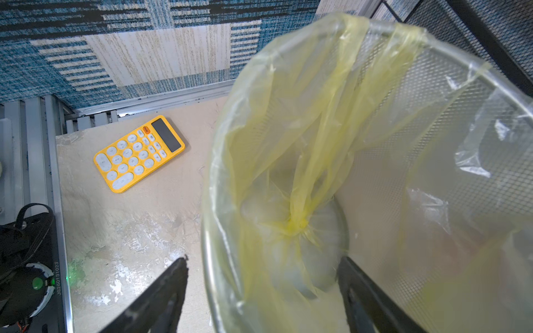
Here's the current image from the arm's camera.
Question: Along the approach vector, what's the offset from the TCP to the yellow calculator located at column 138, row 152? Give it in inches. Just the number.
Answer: 10.0

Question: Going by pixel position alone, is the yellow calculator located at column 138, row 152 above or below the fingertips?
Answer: above

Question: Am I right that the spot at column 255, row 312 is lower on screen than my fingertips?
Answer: yes

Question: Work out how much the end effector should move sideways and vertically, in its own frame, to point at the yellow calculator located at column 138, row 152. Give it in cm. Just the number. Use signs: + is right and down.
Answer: (-23.4, 4.8)

